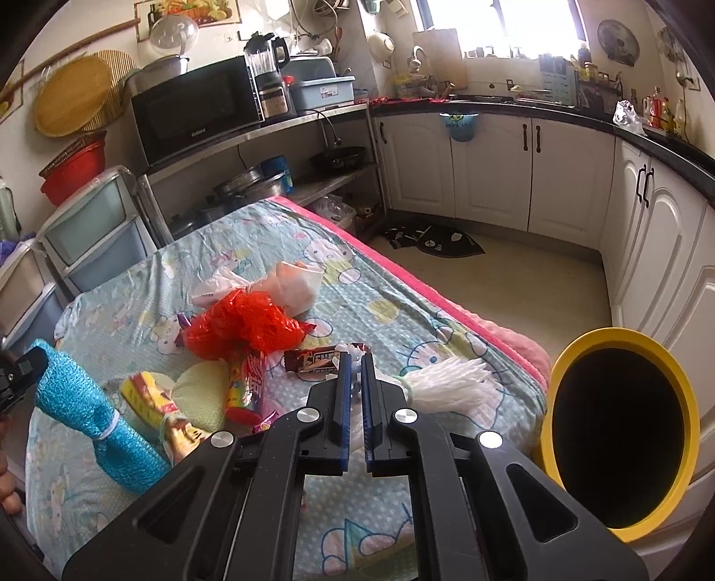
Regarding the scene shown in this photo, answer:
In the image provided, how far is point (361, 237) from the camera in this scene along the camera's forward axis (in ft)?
4.864

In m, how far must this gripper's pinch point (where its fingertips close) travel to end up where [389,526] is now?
0.118

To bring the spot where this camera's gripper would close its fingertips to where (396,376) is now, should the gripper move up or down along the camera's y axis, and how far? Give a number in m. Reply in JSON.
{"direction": "down", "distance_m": 0.034}

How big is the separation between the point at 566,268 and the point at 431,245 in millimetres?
743

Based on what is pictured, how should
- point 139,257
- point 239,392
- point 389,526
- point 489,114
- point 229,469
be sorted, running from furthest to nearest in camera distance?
point 489,114, point 139,257, point 239,392, point 389,526, point 229,469

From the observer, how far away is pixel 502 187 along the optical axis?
114.3cm

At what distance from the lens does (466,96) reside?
1.245m

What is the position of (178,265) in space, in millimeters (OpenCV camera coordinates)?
(-383, -61, 503)

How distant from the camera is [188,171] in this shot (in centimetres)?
101.1

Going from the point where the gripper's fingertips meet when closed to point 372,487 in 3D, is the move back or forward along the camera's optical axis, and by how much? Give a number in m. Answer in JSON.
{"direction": "forward", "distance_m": 0.025}

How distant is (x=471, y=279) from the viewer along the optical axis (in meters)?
1.169

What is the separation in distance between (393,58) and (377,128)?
0.705 metres

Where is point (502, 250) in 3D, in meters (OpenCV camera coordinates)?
(0.759, -0.220, 1.269)

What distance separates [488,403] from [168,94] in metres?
1.025

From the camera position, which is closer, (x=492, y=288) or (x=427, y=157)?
(x=492, y=288)

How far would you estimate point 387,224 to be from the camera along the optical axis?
163.8 cm

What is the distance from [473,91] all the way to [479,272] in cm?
122.7

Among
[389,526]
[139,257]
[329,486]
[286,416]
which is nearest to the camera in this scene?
[286,416]

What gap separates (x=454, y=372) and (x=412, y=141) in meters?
1.398

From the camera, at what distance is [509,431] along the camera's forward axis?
16.2cm

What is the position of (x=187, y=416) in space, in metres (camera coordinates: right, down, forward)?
(-0.142, 0.104, 0.183)

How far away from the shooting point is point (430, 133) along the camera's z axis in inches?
46.57

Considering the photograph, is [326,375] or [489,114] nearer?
[326,375]

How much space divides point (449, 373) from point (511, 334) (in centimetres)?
10.1

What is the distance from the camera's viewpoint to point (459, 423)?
180 mm

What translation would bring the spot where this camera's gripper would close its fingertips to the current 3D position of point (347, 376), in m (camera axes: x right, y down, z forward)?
(-0.004, -0.003, -0.024)

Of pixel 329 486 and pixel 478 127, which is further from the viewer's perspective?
pixel 478 127
